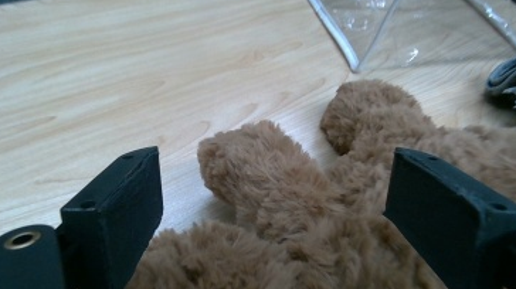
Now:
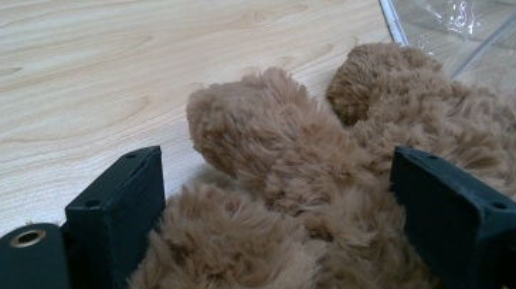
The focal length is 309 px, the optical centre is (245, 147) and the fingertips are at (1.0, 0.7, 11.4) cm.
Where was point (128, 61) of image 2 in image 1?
[144, 105]
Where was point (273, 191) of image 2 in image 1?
[262, 223]
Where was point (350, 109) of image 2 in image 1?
[340, 140]
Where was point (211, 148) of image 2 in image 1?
[217, 187]
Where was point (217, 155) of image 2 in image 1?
[222, 193]
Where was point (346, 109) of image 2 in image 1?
[337, 140]
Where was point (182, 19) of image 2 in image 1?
[190, 63]
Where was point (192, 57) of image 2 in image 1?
[199, 98]
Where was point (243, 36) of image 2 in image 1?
[244, 75]
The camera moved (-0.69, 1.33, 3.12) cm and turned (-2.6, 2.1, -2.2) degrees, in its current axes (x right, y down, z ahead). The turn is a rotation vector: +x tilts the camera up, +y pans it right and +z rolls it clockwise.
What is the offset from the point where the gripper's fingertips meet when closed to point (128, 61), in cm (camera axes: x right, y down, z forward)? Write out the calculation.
Match in image 1: (144, 105)
Lens distortion: small
Without the rotation = (144, 105) rotated by (2.6, -2.1, 2.2) degrees = (132, 86)
Disparity in y = 86 - 61 = 25 px
Pixels from centre = 86 - 147 = -61 px
Depth = (focal length * move down - pixels from centre * move ahead) / disparity = (309 * 1.33 - (-61) * 3.12) / 25 = (410.97 - (-190.32)) / 25 = 601.29 / 25 = 24.1 cm
Right of the camera = (x - centre x) * depth / focal length = (128 - 245) * 24.1 / 309 = -9.1 cm
Down from the camera = (y - centre y) * depth / focal length = (61 - 147) * 24.1 / 309 = -6.7 cm
From the fingertips = (right, down, depth) - fingertips = (-9.1, -6.7, 24.1) - (1.0, 0.7, 11.4) = (-10.1, -7.4, 12.7) cm
Would closing now pinch that exact spot? no
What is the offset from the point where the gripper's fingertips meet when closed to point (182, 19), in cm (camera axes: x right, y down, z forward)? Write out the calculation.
Match in image 1: (190, 63)
Lens distortion: small
Without the rotation = (190, 63) rotated by (2.6, -2.1, 2.2) degrees = (181, 45)
Disparity in y = 45 - 19 = 26 px
Pixels from centre = 45 - 147 = -102 px
Depth = (focal length * move down - pixels from centre * move ahead) / disparity = (309 * 1.33 - (-102) * 3.12) / 26 = (410.97 - (-318.24)) / 26 = 729.21 / 26 = 28.0 cm
Right of the camera = (x - centre x) * depth / focal length = (182 - 245) * 28.0 / 309 = -5.7 cm
Down from the camera = (y - centre y) * depth / focal length = (19 - 147) * 28.0 / 309 = -11.6 cm
From the fingertips = (right, down, depth) - fingertips = (-5.7, -11.6, 28.0) - (1.0, 0.7, 11.4) = (-6.7, -12.3, 16.6) cm
Would closing now pinch that exact spot? no
